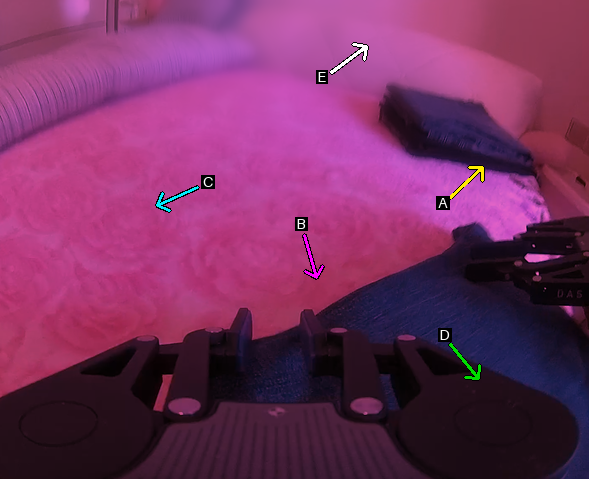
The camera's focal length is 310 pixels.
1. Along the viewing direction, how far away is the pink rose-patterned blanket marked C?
Roughly 30.3 cm.
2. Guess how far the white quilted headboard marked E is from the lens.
Looks like 76.7 cm.
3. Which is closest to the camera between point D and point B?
Should be point D.
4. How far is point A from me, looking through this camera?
It's about 53.5 cm away.
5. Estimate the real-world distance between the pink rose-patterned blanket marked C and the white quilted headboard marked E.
Roughly 78.6 cm.
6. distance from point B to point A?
It comes to 48.8 cm.
